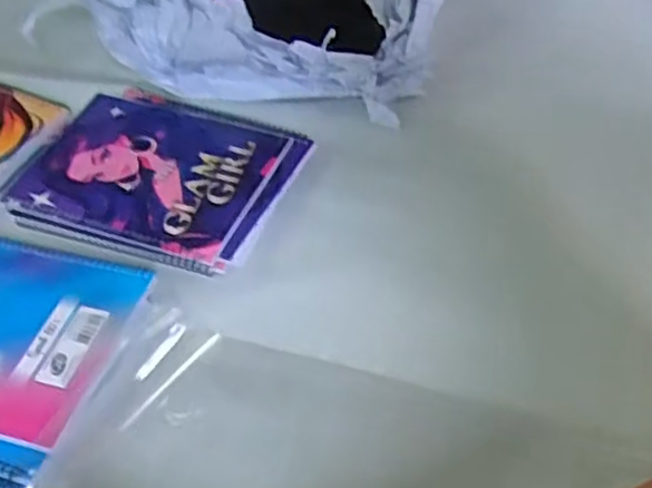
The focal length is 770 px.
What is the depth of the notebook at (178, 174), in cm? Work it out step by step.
Opposite edges: (3, 203), (313, 144)
Actual size ≈ 26.5 cm
Size in the image = √((313 - 3)² + (203 - 144)²) = 316 px
Depth = focal length · actual size / size in the image = 770 · 26.5 / 316 = 64.6 cm
